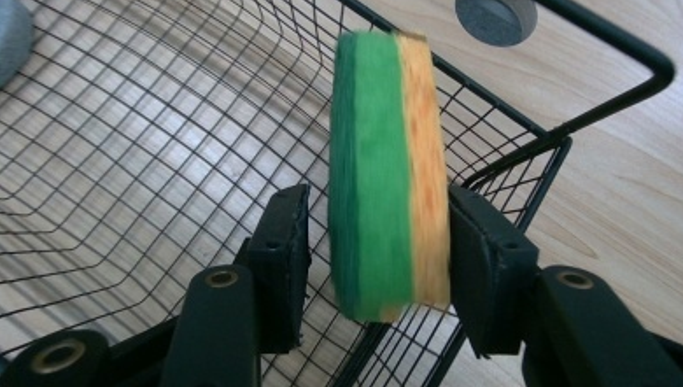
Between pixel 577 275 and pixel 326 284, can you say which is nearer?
pixel 577 275

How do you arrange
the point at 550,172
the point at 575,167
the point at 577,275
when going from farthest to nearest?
1. the point at 575,167
2. the point at 550,172
3. the point at 577,275

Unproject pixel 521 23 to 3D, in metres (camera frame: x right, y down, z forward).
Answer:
(0.107, -0.101, 0.225)

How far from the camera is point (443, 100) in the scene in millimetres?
205

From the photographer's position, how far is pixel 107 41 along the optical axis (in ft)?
0.650

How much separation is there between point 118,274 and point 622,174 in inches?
10.27

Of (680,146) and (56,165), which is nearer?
(56,165)

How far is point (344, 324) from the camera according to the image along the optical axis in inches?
6.92

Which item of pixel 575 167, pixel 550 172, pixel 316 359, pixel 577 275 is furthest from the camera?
pixel 575 167

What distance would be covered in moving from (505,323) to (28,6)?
0.264m

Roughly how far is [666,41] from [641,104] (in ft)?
0.155

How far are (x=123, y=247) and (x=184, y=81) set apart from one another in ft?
0.290

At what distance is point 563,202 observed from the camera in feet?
0.651

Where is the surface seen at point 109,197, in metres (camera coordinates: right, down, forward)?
(-0.111, 0.002, 0.181)

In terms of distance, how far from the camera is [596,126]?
210mm

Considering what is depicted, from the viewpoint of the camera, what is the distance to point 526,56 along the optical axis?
0.707ft

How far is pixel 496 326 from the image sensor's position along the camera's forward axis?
0.071 metres

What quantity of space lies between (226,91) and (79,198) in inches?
3.43

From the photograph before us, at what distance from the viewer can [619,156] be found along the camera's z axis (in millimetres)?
206

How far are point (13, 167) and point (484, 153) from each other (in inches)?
9.22

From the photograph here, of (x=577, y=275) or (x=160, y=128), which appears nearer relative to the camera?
(x=577, y=275)

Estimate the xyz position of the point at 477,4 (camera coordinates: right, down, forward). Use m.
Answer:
(0.083, -0.115, 0.229)

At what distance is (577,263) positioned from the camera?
0.629 ft
